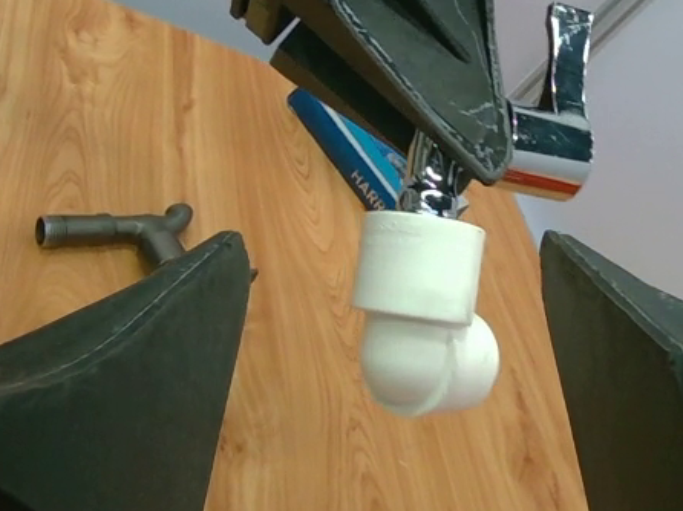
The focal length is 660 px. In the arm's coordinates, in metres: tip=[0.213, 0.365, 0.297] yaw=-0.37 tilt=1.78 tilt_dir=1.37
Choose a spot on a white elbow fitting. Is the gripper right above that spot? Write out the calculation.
White elbow fitting: at (428, 338)
Going straight down, the gripper lands: below the image
Offset right in the image ≈ 0.036 m
Offset up in the image ≈ 0.011 m
Image right, in the arm's axes = (cos(yaw), sin(yaw)) = (cos(-0.37), sin(-0.37)) = (0.932, -0.362)
Image up, in the arm's axes = (-sin(yaw), cos(yaw)) = (0.362, 0.932)
Move = offset right × image right + offset up × image up = 0.036 × (0.932, -0.362) + 0.011 × (0.362, 0.932) = (0.038, -0.003) m
Goal = tip + move = (0.213, 0.365) + (0.038, -0.003) = (0.251, 0.362) m
Distance to move = √(0.038² + (-0.003)²) = 0.038 m
Lined up (within 0.02 m)? 0.038 ≥ 0.02, so no
